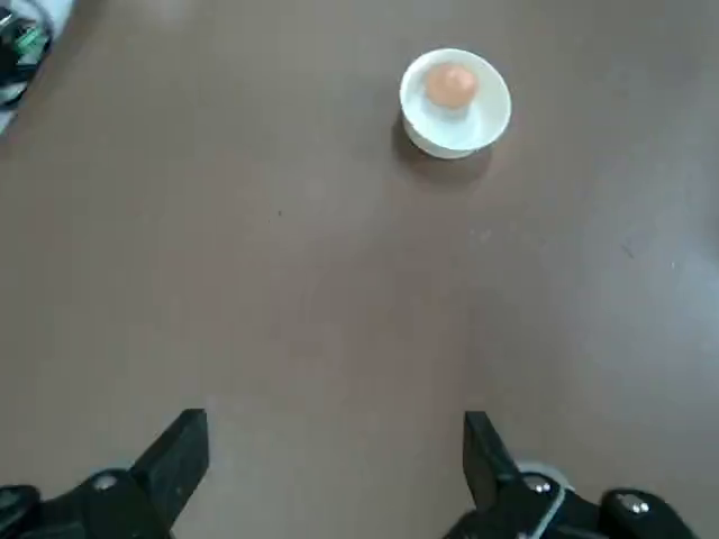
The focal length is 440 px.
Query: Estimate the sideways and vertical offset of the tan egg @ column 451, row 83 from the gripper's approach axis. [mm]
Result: Move 100 mm to the right and 218 mm up.
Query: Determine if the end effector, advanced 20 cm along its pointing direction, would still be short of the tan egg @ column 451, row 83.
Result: yes
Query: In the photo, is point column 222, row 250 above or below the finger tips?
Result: In the photo, point column 222, row 250 is above the finger tips.
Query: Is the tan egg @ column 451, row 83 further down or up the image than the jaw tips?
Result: In the image, the tan egg @ column 451, row 83 appears further up.
